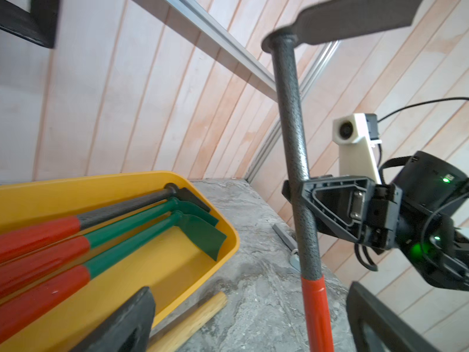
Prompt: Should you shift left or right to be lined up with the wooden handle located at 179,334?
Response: Left

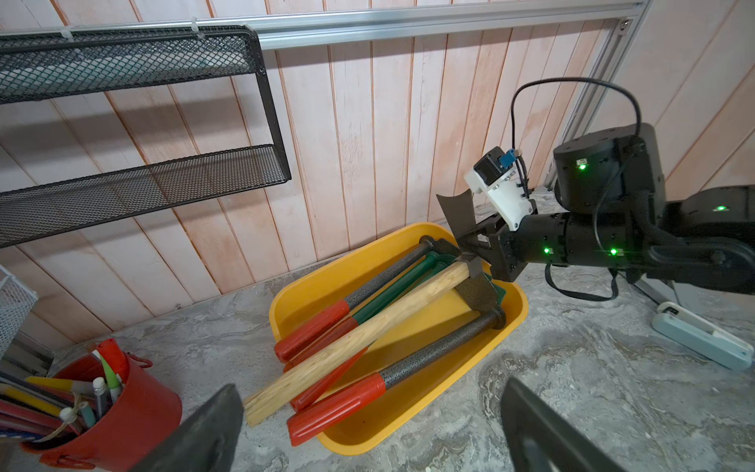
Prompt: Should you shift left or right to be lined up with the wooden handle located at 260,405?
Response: Left

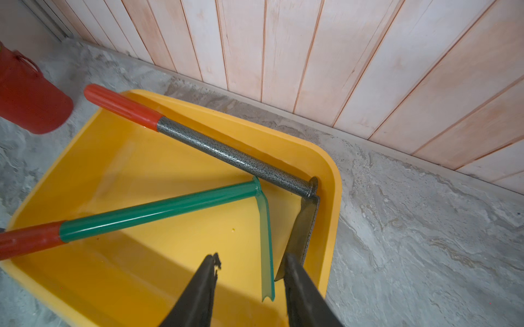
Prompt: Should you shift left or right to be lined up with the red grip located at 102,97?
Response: Left

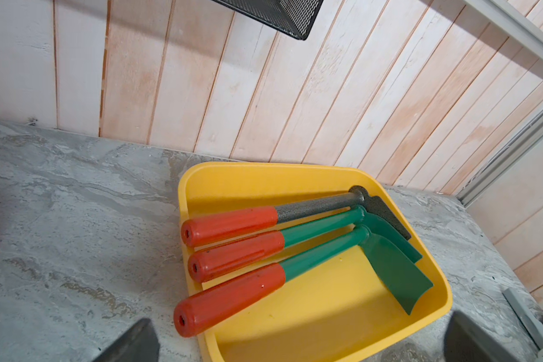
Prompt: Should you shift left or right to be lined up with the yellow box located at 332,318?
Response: Right

